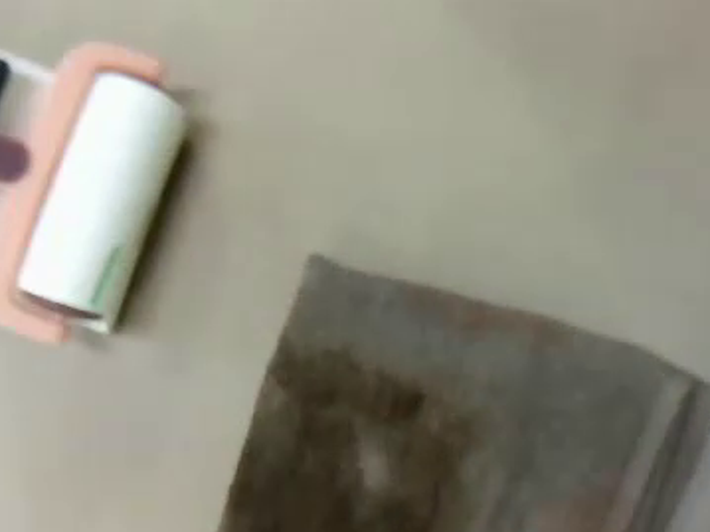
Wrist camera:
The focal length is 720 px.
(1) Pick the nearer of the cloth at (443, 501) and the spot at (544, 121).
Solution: cloth at (443, 501)
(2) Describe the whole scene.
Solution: A white roller in a pinkish-orange frame lies at the left on a plain beige surface. A grey-brown cloth with a darker brown patch lies at the lower right. The picture is rather blurry.
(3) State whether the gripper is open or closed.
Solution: Can't tell from this view
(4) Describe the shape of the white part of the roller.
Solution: It is a cylinder.
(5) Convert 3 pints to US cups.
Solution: 6 cups
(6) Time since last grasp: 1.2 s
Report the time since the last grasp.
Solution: 1.2 s
